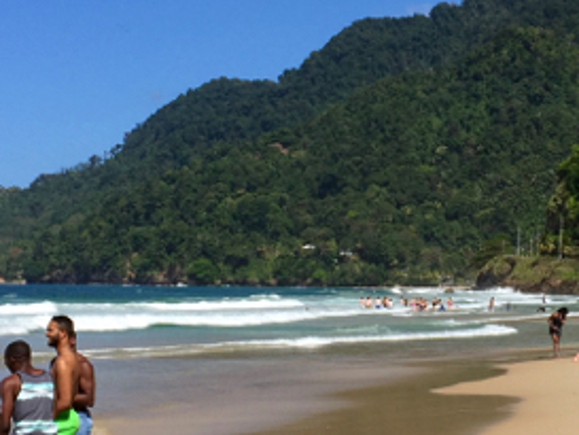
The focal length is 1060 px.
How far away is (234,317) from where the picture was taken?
60145mm

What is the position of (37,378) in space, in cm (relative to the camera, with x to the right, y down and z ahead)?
(-174, 111, 788)

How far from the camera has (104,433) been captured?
598 inches

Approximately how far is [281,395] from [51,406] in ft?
40.6

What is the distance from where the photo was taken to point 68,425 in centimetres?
799

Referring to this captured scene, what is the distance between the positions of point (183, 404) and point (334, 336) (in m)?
21.0

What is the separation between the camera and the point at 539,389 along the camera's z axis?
61.8ft

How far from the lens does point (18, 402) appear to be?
25.5ft

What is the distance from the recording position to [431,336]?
127 ft

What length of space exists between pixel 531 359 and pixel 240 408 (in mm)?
10432

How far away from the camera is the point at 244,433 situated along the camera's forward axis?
49.2ft

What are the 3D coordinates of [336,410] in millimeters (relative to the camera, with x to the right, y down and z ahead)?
(777, 3069, 17355)

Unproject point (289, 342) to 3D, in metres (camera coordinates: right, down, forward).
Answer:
(0.06, 4.11, 35.93)

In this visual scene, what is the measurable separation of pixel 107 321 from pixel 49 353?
20.9m

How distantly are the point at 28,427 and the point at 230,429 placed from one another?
793cm

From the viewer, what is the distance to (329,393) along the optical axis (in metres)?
20.0

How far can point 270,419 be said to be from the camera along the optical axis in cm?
1652
